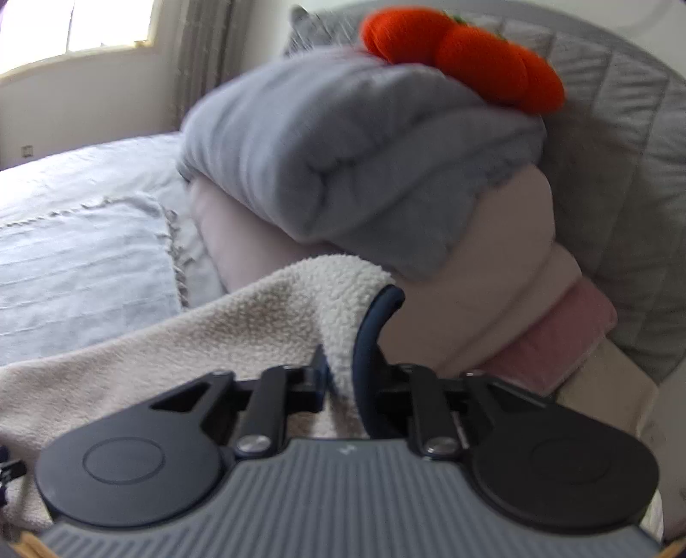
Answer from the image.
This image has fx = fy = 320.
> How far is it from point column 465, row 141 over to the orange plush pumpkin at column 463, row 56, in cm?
Approximately 12.8 centimetres.
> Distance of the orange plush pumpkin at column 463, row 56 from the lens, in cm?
Approximately 28.1 centimetres.
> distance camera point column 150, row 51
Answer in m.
Approximately 1.372 metres.
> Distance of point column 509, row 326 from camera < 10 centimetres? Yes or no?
No.
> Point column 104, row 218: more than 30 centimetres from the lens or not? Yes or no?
Yes.
